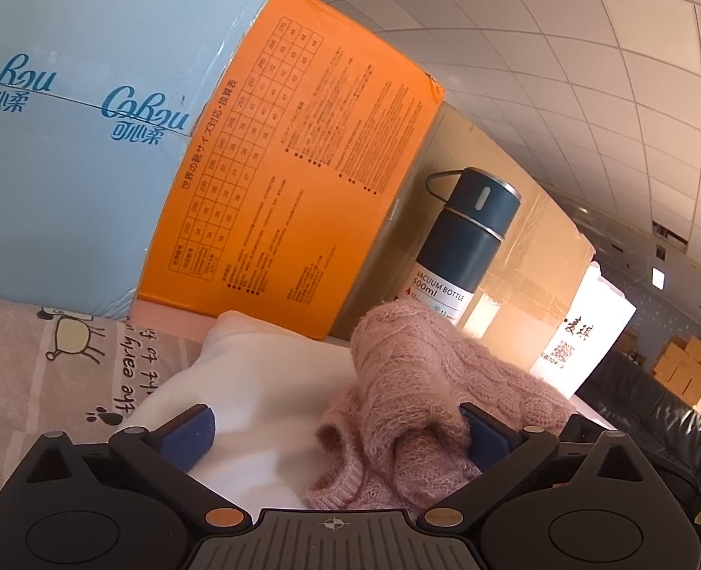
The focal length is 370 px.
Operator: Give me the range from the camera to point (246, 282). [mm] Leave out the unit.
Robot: 320
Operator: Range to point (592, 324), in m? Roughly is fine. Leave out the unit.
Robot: 0.65
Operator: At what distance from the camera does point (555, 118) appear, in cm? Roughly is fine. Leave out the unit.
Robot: 321
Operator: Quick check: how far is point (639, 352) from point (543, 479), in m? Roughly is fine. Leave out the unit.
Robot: 7.07
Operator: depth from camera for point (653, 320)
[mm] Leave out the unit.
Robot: 4891
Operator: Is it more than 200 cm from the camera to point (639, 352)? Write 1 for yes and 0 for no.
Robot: 1
